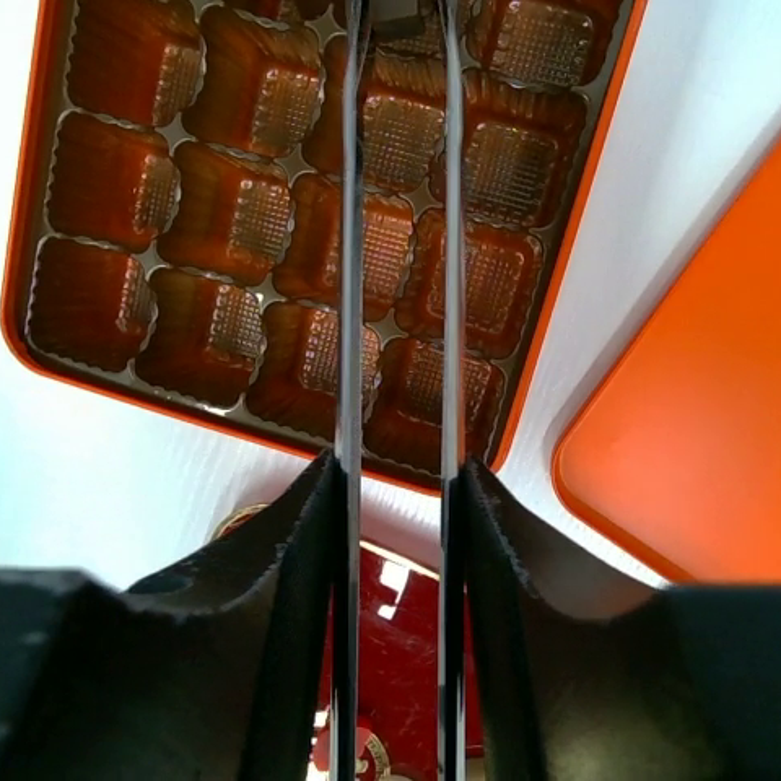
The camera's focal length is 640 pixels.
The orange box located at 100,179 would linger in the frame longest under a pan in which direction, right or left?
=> left
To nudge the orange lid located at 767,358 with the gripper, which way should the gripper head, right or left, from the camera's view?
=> right
